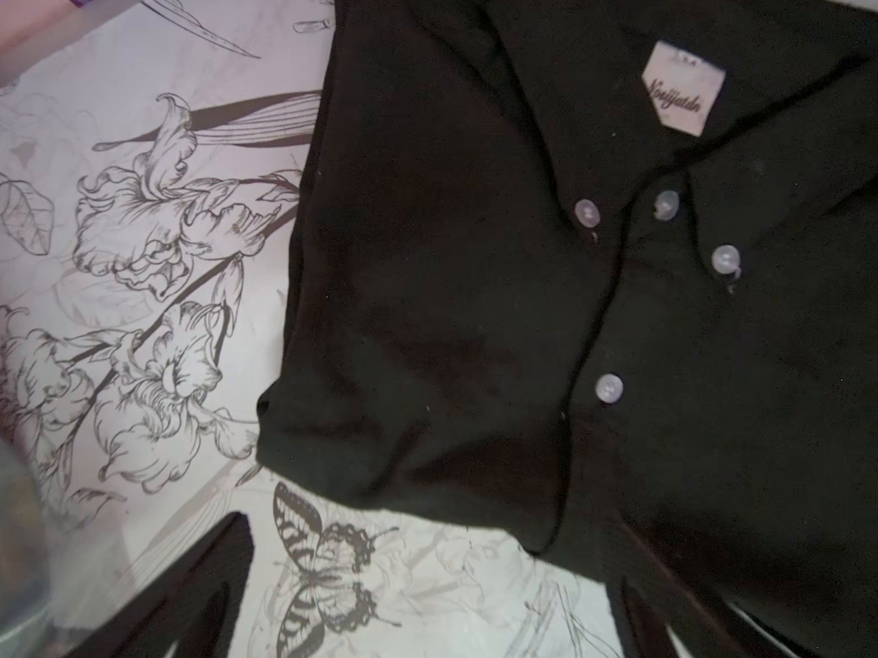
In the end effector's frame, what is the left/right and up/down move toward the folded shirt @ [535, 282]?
right: 47 mm; up: 29 mm
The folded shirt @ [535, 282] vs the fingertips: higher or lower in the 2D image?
higher
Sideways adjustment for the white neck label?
right: 111 mm
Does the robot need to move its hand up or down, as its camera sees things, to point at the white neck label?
up
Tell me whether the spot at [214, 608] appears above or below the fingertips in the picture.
below
